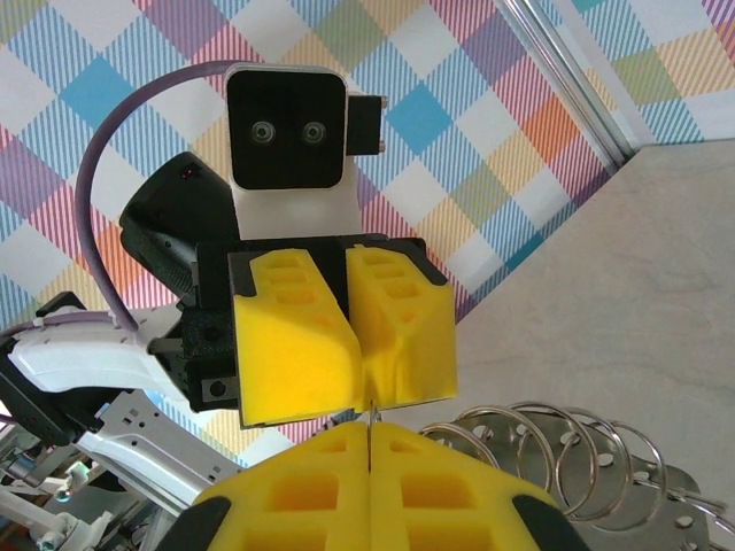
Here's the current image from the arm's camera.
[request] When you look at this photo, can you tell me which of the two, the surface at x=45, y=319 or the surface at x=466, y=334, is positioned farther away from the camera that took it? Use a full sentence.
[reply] Given the surface at x=45, y=319 and the surface at x=466, y=334, the farther one from the lens is the surface at x=466, y=334.
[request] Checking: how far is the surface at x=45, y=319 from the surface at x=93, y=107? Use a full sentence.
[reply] The actual distance between the surface at x=45, y=319 and the surface at x=93, y=107 is close to 42.3 cm.
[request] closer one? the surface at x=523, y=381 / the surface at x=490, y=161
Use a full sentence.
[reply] In the depth comparison of the surface at x=523, y=381 and the surface at x=490, y=161, the closer one is the surface at x=523, y=381.
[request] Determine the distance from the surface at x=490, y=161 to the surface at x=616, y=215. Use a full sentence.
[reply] The Euclidean distance from the surface at x=490, y=161 to the surface at x=616, y=215 measures 22.5 cm.
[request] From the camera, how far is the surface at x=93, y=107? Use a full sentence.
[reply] The estimated depth of the surface at x=93, y=107 from the camera is 67.1 cm.
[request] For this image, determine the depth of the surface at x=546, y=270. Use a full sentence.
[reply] The camera depth at the surface at x=546, y=270 is 70.9 cm.
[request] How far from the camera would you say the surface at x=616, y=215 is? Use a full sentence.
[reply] The camera sees the surface at x=616, y=215 at a depth of 68.6 cm.
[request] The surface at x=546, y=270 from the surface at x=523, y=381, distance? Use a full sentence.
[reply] Taking depth into account, the surface at x=546, y=270 and the surface at x=523, y=381 are 21.9 cm apart.
